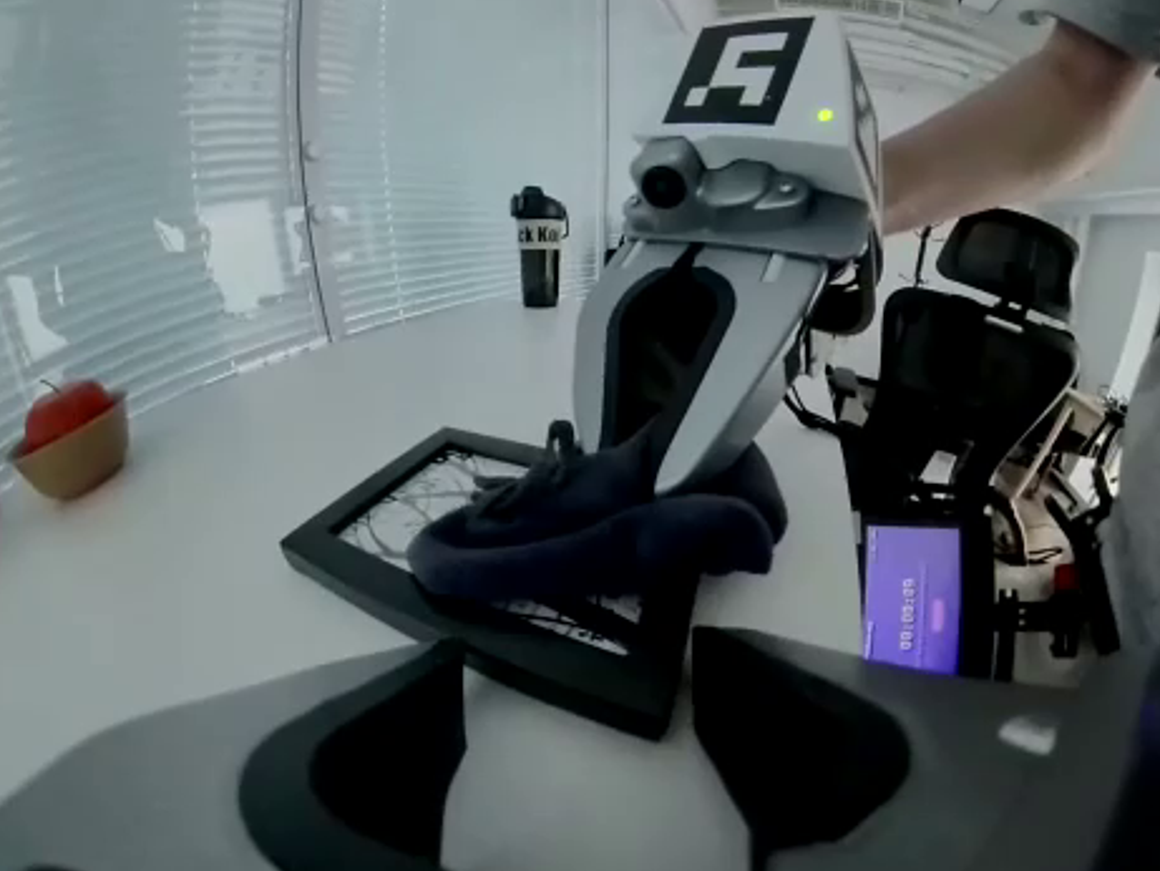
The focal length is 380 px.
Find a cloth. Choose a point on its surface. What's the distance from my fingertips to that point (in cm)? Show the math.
Where the fingertips would meet: pixel (590, 631), depth ~ 11.0 cm
Cloth: pixel (582, 527), depth ~ 11.3 cm
Forward = object depth - fingertip depth = 11.3 - 11.0 = 0.3 cm
Right of the fingertips ~ -0.2 cm
Down from the fingertips ~ -3.2 cm
Total distance = sqrt(forward**2 + right**2 + down**2) = sqrt(0.3**2 + (-0.2)**2 + (-3.2)**2) = 3.2 cm
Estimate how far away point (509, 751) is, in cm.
8.9
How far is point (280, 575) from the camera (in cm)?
14.2
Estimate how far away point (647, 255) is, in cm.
15.5
